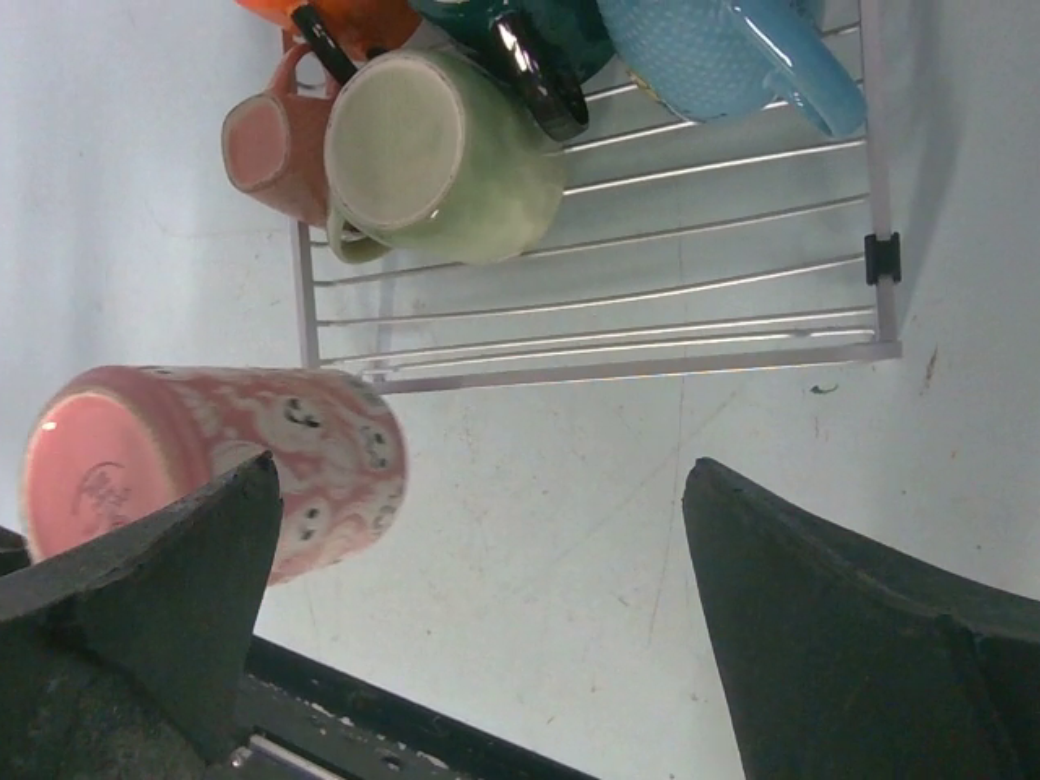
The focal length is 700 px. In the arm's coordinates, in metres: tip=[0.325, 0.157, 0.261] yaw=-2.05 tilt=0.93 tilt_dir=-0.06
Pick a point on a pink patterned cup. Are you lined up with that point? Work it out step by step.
Pink patterned cup: pixel (145, 429)
Where the gripper would land if lowered straight down: (714, 393)
Gap right in the image ~ -0.117 m
Gap up in the image ~ 0.001 m
Image right, in the arm's axes = (cos(yaw), sin(yaw)) = (cos(-2.05), sin(-2.05)) = (-0.461, -0.887)
Image up, in the arm's axes = (-sin(yaw), cos(yaw)) = (0.887, -0.461)
Move = gap right * image right + gap up * image up = -0.117 * (-0.461, -0.887) + 0.001 * (0.887, -0.461) = (0.055, 0.103) m
Target = tip + move = (0.325, 0.157) + (0.055, 0.103) = (0.380, 0.260) m
Length of the move = sqrt(0.055**2 + 0.103**2) = 0.117 m
Lined up (within 0.02 m)? 0.117 >= 0.02, so no
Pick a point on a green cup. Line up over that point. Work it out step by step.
Green cup: pixel (441, 158)
Where the gripper would land if lowered straight down: (714, 393)
Gap right in the image ~ -0.083 m
Gap up in the image ~ 0.101 m
Image right, in the arm's axes = (cos(yaw), sin(yaw)) = (cos(-2.05), sin(-2.05)) = (-0.461, -0.887)
Image up, in the arm's axes = (-sin(yaw), cos(yaw)) = (0.887, -0.461)
Move = gap right * image right + gap up * image up = -0.083 * (-0.461, -0.887) + 0.101 * (0.887, -0.461) = (0.128, 0.027) m
Target = tip + move = (0.325, 0.157) + (0.128, 0.027) = (0.453, 0.184) m
Length of the move = sqrt(0.128**2 + 0.027**2) = 0.131 m
Lined up before moving (within 0.02 m)? 0.131 >= 0.02, so no
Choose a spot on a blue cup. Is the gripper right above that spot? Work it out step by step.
Blue cup: pixel (723, 56)
Where the gripper would land if lowered straight down: (714, 393)
Gap right in the image ~ 0.023 m
Gap up in the image ~ 0.130 m
Image right, in the arm's axes = (cos(yaw), sin(yaw)) = (cos(-2.05), sin(-2.05)) = (-0.461, -0.887)
Image up, in the arm's axes = (-sin(yaw), cos(yaw)) = (0.887, -0.461)
Move = gap right * image right + gap up * image up = 0.023 * (-0.461, -0.887) + 0.130 * (0.887, -0.461) = (0.105, -0.080) m
Target = tip + move = (0.325, 0.157) + (0.105, -0.080) = (0.430, 0.077) m
Length of the move = sqrt(0.105**2 + (-0.080)**2) = 0.132 m
Lined up (within 0.02 m)? 0.132 >= 0.02, so no
